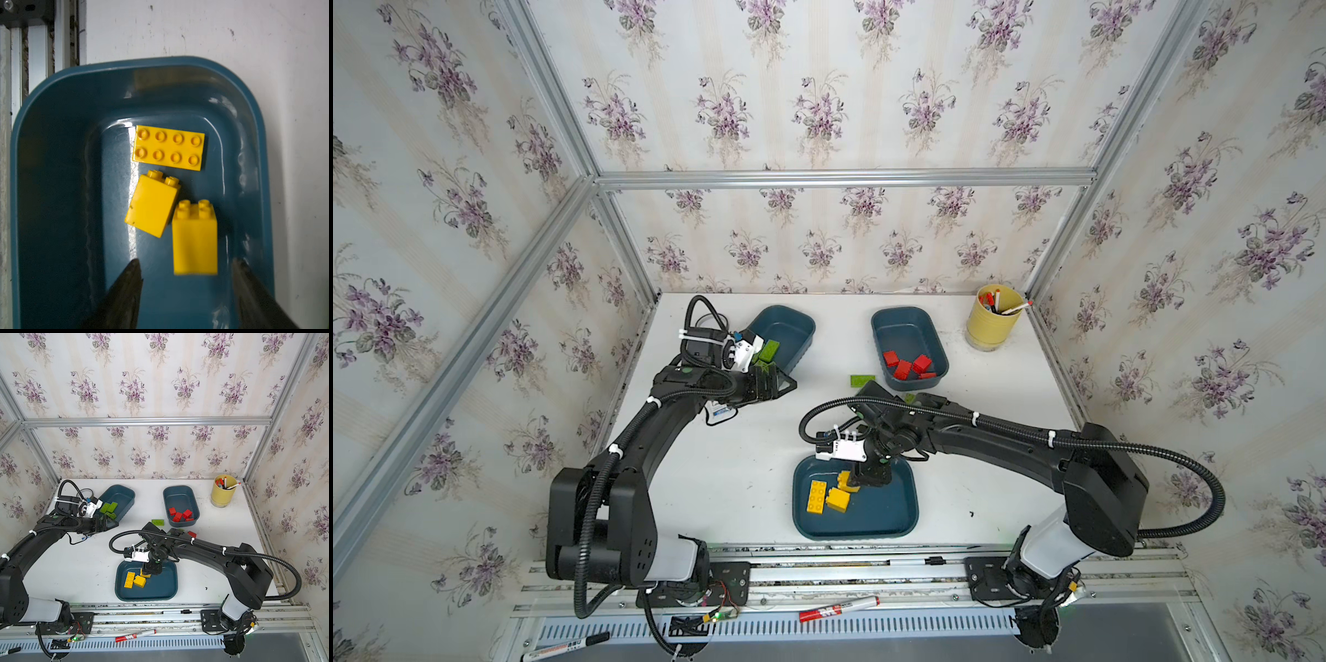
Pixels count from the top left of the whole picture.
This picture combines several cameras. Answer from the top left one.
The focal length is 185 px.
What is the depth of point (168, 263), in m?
0.176
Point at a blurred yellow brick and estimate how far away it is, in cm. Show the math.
Location: (194, 236)
Endpoints: (173, 237), (217, 237)
Apparent size = 217 - 173 = 44 px
Real size ~ 3.2 cm
Distance = focal length * real size / apparent size = 185 * 3.2 / 44 = 13.5 cm
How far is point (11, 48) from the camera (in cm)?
19.5
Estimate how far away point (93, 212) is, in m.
0.180
